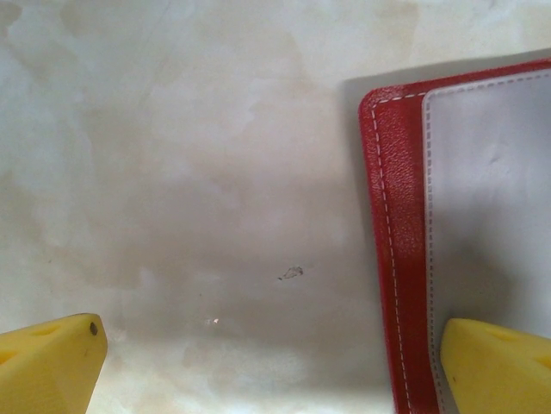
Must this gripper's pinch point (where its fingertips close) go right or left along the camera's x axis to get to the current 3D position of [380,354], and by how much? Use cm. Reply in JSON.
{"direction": "right", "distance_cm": 3.1}

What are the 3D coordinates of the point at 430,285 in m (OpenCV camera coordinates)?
(0.044, 0.021, 0.093)

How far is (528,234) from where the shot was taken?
89 millimetres

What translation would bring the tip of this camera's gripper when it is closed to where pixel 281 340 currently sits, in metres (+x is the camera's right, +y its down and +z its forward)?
(0.003, 0.005, 0.007)

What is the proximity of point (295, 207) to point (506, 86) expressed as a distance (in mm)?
61

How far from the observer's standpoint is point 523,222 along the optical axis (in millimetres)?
89

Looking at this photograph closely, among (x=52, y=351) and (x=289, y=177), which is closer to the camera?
(x=52, y=351)

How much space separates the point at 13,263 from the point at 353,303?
106 millimetres

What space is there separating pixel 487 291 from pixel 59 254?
0.125 m

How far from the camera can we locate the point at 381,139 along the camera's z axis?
0.088 metres

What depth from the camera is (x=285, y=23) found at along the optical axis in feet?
0.287

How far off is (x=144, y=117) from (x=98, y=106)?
1.4 centimetres

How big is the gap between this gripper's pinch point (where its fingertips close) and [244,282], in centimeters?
1.6

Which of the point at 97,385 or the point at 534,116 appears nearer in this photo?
the point at 534,116

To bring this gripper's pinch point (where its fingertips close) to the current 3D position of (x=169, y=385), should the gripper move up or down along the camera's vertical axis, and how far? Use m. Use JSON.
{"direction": "down", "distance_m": 0.022}

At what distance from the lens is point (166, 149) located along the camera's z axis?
9.5cm

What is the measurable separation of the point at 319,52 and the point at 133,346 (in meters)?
0.102

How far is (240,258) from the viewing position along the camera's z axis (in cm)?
9.8

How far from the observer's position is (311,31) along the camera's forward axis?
87 mm

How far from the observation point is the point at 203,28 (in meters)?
0.089

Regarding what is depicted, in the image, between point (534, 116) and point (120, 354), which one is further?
point (120, 354)

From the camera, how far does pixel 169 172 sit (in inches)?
3.80

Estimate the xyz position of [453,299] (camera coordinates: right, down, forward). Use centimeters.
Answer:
(5.1, 2.5, 9.3)

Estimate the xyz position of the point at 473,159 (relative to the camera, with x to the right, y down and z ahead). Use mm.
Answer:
(53, -13, 87)

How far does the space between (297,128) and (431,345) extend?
72mm
